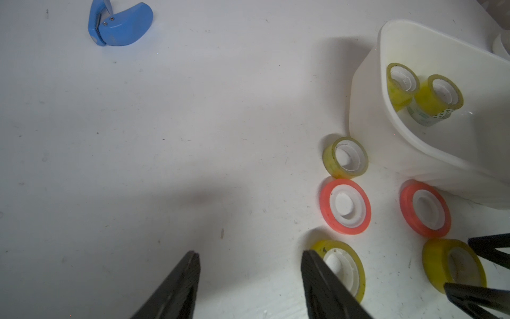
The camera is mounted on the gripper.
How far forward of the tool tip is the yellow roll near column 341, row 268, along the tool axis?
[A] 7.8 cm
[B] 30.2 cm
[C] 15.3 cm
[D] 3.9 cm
D
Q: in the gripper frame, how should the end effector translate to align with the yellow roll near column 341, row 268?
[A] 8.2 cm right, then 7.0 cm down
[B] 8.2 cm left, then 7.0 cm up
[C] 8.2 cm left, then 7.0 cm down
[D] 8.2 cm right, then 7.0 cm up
A
